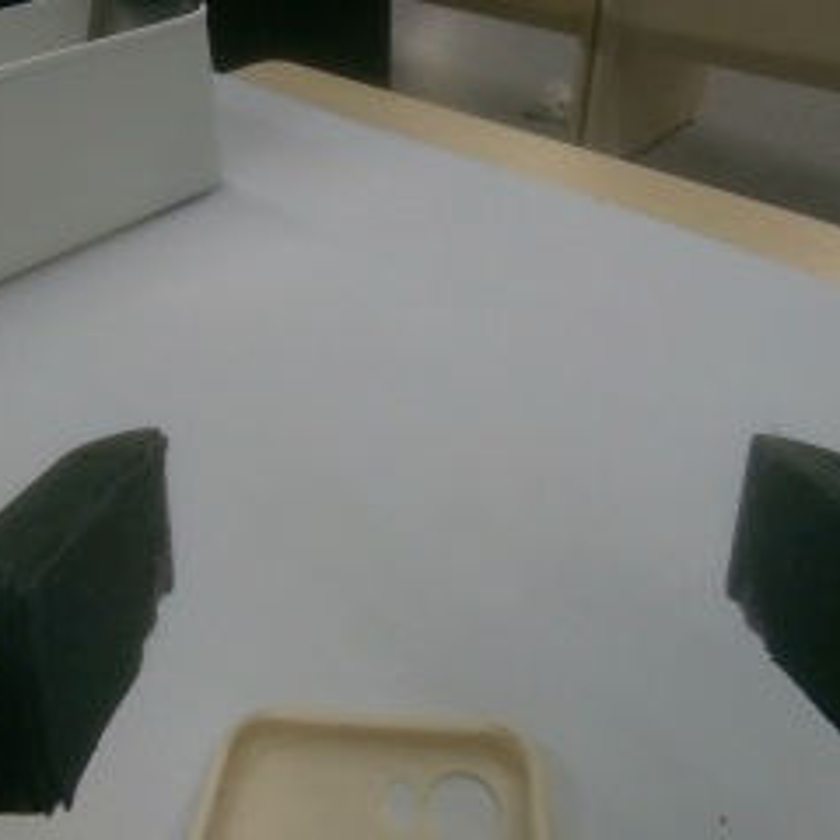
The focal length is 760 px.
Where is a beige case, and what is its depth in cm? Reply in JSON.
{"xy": [323, 778], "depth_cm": 19.1}
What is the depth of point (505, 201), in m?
0.42
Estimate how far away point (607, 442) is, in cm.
27.6
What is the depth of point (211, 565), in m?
0.24
